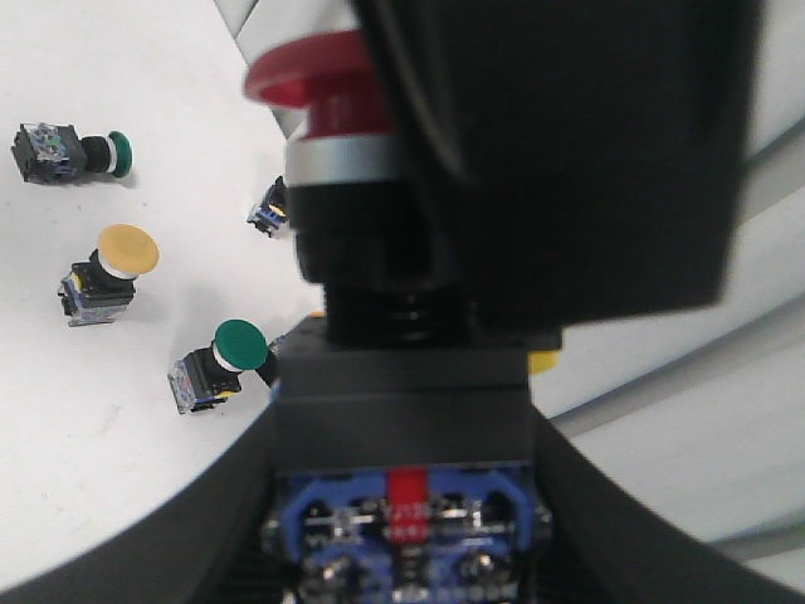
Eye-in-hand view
Considering only the image's vertical axis, to reach the yellow button @ 127,248, which way does the green-capped button @ 242,345 need to move?

Up

Does the green-capped button @ 242,345 measure less than 2.3 centimetres in width? (Y/N)

N

which direction does the yellow button @ 127,248 have to move sideways to be centered in the pic?

Right

